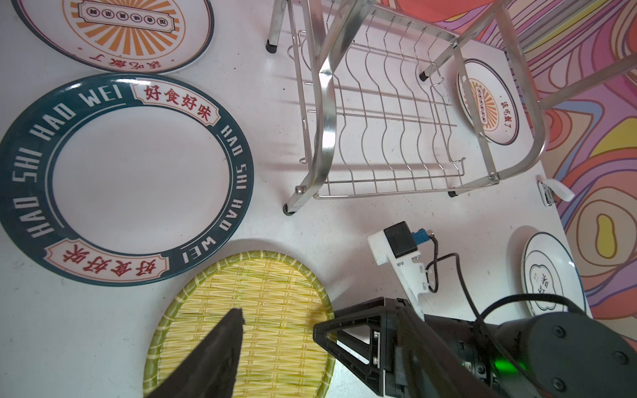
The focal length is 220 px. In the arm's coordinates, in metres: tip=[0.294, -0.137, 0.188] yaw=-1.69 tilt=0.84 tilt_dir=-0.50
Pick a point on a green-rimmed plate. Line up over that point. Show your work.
Green-rimmed plate: pixel (138, 179)
Going straight down, the gripper lands at: (258, 291)
Gap right in the picture ≈ -0.128 m
Gap up in the picture ≈ 0.103 m
Picture right, in the arm's axes = (cos(yaw), sin(yaw)) = (cos(-1.69), sin(-1.69)) = (-0.119, -0.993)
Picture up, in the arm's axes = (-sin(yaw), cos(yaw)) = (0.993, -0.119)
Move = gap right × picture right + gap up × picture up = -0.128 × (-0.119, -0.993) + 0.103 × (0.993, -0.119) = (0.118, 0.115) m
Target = tip + move = (0.294, -0.137) + (0.118, 0.115) = (0.412, -0.022) m
Length of the move = √(0.118² + 0.115²) = 0.165 m
Already lined up (within 0.02 m)? 0.165 ≥ 0.02, so no
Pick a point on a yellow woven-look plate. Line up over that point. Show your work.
Yellow woven-look plate: pixel (262, 310)
Going straight down, the gripper lands at: (258, 291)
Gap right in the picture ≈ 0.006 m
Gap up in the picture ≈ -0.019 m
Picture right, in the arm's axes = (cos(yaw), sin(yaw)) = (cos(-1.69), sin(-1.69)) = (-0.119, -0.993)
Picture up, in the arm's axes = (-sin(yaw), cos(yaw)) = (0.993, -0.119)
Move = gap right × picture right + gap up × picture up = 0.006 × (-0.119, -0.993) + (-0.019) × (0.993, -0.119) = (-0.020, -0.004) m
Target = tip + move = (0.294, -0.137) + (-0.020, -0.004) = (0.274, -0.141) m
Length of the move = √((-0.020)² + (-0.004)²) = 0.02040 m
Already lined up (within 0.02 m)? 0.02040 ≥ 0.02, so no
